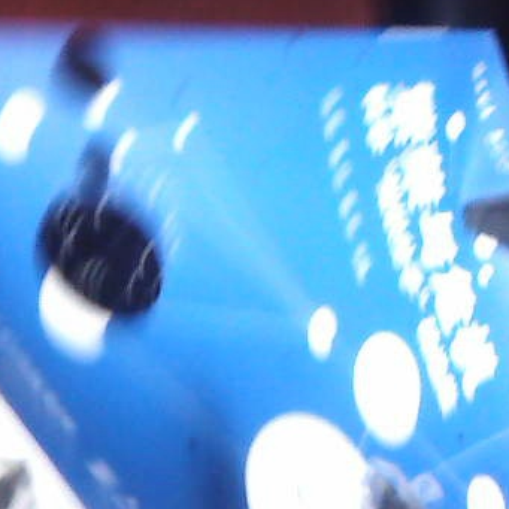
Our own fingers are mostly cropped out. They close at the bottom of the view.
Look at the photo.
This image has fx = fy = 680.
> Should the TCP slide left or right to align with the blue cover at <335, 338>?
Right.
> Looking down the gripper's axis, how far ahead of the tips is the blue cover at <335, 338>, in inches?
4.7 in.
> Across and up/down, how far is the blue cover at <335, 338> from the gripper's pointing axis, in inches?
Right by 1.3 in and down by 2.6 in.
